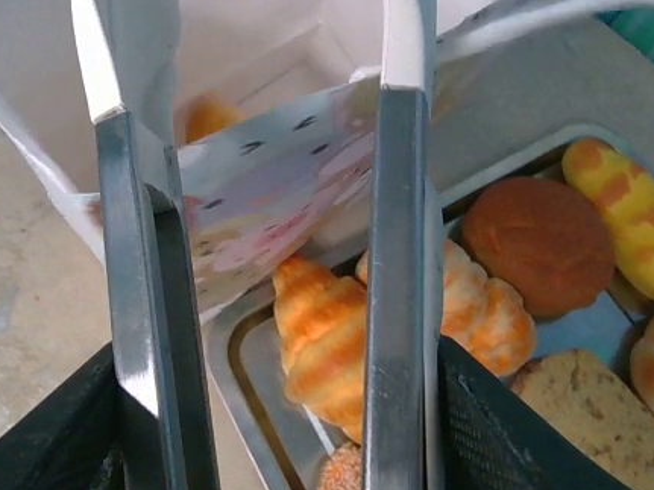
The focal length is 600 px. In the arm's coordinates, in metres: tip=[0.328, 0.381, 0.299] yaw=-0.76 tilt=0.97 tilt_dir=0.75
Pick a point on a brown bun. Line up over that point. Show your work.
Brown bun: pixel (537, 240)
Going straight down, the gripper lands at: (243, 445)
Offset right in the picture ≈ 0.180 m
Offset up in the picture ≈ 0.115 m
Picture right, in the arm's axes = (cos(yaw), sin(yaw)) = (cos(-0.76), sin(-0.76)) = (0.725, -0.689)
Picture up, in the arm's axes = (-sin(yaw), cos(yaw)) = (0.689, 0.725)
Move = offset right * picture right + offset up * picture up = 0.180 * (0.725, -0.689) + 0.115 * (0.689, 0.725) = (0.210, -0.041) m
Goal = tip + move = (0.328, 0.381) + (0.210, -0.041) = (0.538, 0.340) m
Length of the move = sqrt(0.210^2 + (-0.041)^2) = 0.214 m
Lined up before moving (within 0.02 m)? 0.214 >= 0.02, so no
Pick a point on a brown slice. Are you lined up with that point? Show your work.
Brown slice: pixel (606, 427)
Going straight down, the gripper lands at: (243, 445)
Offset right in the picture ≈ 0.210 m
Offset up in the picture ≈ 0.008 m
Picture right, in the arm's axes = (cos(yaw), sin(yaw)) = (cos(-0.76), sin(-0.76)) = (0.725, -0.689)
Picture up, in the arm's axes = (-sin(yaw), cos(yaw)) = (0.689, 0.725)
Move = offset right * picture right + offset up * picture up = 0.210 * (0.725, -0.689) + 0.008 * (0.689, 0.725) = (0.158, -0.139) m
Goal = tip + move = (0.328, 0.381) + (0.158, -0.139) = (0.486, 0.242) m
Length of the move = sqrt(0.158^2 + (-0.139)^2) = 0.210 m
Lined up (within 0.02 m)? 0.210 >= 0.02, so no
